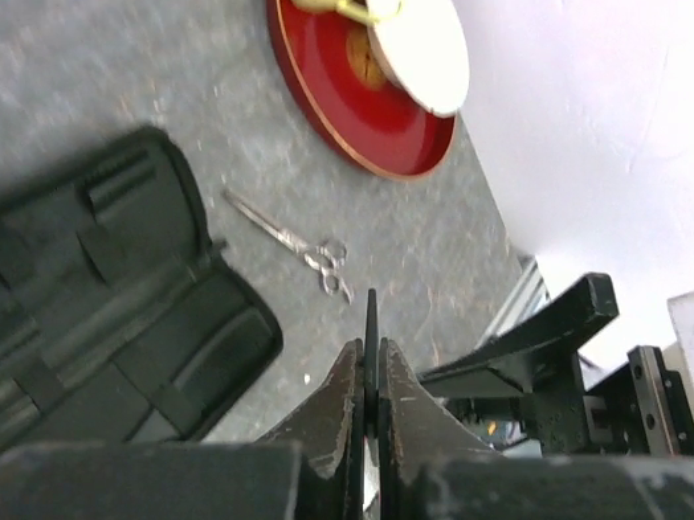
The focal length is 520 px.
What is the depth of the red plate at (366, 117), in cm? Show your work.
Real span ≈ 26.1 cm
Opposite edges: (267, 6), (430, 169)
Apparent span = √((430 - 267)² + (169 - 6)²) = 231 px
Depth = focal length × real span / apparent span = 520 × 26.1 / 231 = 58.8 cm
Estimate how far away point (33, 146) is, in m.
0.334
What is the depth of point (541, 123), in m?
0.758
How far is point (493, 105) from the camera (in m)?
0.775
